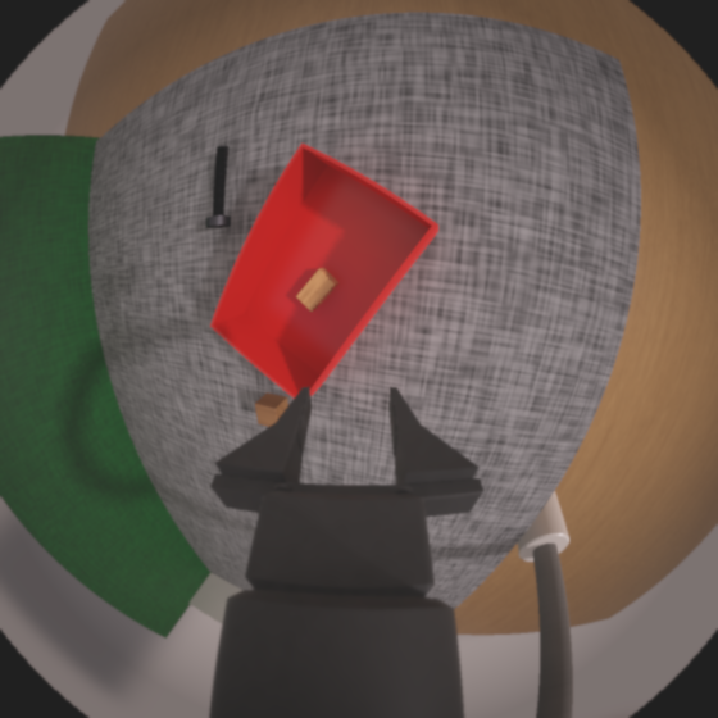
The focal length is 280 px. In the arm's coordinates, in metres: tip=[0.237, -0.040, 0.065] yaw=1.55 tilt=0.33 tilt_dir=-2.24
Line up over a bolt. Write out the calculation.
Bolt: at (219, 190)
Going straight down, the gripper lands at: (399, 317)
Gap right in the picture ≈ -0.199 m
Gap up in the picture ≈ 0.147 m
Picture right, in the arm's axes = (cos(yaw), sin(yaw)) = (cos(1.55), sin(1.55)) = (0.021, 1.000)
Picture up, in the arm's axes = (-sin(yaw), cos(yaw)) = (-1.000, 0.021)
Move = gap right * picture right + gap up * picture up = -0.199 * (0.021, 1.000) + 0.147 * (-1.000, 0.021) = (-0.151, -0.196) m
Target = tip + move = (0.237, -0.040) + (-0.151, -0.196) = (0.086, -0.236) m
Length of the move = sqrt((-0.151)^2 + (-0.196)^2) = 0.247 m
Lined up before moving (within 0.02 m)? 0.247 >= 0.02, so no
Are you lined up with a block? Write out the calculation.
Block: at (317, 289)
Going straight down, the gripper lands at: (399, 317)
Gap right in the picture ≈ -0.080 m
Gap up in the picture ≈ 0.027 m
Picture right, in the arm's axes = (cos(yaw), sin(yaw)) = (cos(1.55), sin(1.55)) = (0.021, 1.000)
Picture up, in the arm's axes = (-sin(yaw), cos(yaw)) = (-1.000, 0.021)
Move = gap right * picture right + gap up * picture up = -0.080 * (0.021, 1.000) + 0.027 * (-1.000, 0.021) = (-0.029, -0.079) m
Target = tip + move = (0.237, -0.040) + (-0.029, -0.079) = (0.208, -0.119) m
Length of the move = sqrt((-0.029)^2 + (-0.079)^2) = 0.084 m
Lined up (within 0.02 m)? 0.084 >= 0.02, so no
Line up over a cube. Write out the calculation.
Cube: at (269, 408)
Going straight down, the gripper lands at: (399, 317)
Gap right in the picture ≈ -0.143 m
Gap up in the picture ≈ -0.111 m
Picture right, in the arm's axes = (cos(yaw), sin(yaw)) = (cos(1.55), sin(1.55)) = (0.021, 1.000)
Picture up, in the arm's axes = (-sin(yaw), cos(yaw)) = (-1.000, 0.021)
Move = gap right * picture right + gap up * picture up = -0.143 * (0.021, 1.000) + (-0.111) * (-1.000, 0.021) = (0.108, -0.145) m
Target = tip + move = (0.237, -0.040) + (0.108, -0.145) = (0.345, -0.185) m
Length of the move = sqrt(0.108^2 + (-0.145)^2) = 0.181 m
Lined up before moving (within 0.02 m)? 0.181 >= 0.02, so no
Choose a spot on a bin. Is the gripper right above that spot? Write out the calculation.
Bin: at (307, 241)
Going straight down, the gripper lands at: (399, 317)
Gap right in the picture ≈ -0.096 m
Gap up in the picture ≈ 0.075 m
Picture right, in the arm's axes = (cos(yaw), sin(yaw)) = (cos(1.55), sin(1.55)) = (0.021, 1.000)
Picture up, in the arm's axes = (-sin(yaw), cos(yaw)) = (-1.000, 0.021)
Move = gap right * picture right + gap up * picture up = -0.096 * (0.021, 1.000) + 0.075 * (-1.000, 0.021) = (-0.077, -0.094) m
Target = tip + move = (0.237, -0.040) + (-0.077, -0.094) = (0.160, -0.134) m
Length of the move = sqrt((-0.077)^2 + (-0.094)^2) = 0.122 m
Lined up (within 0.02 m)? 0.122 >= 0.02, so no
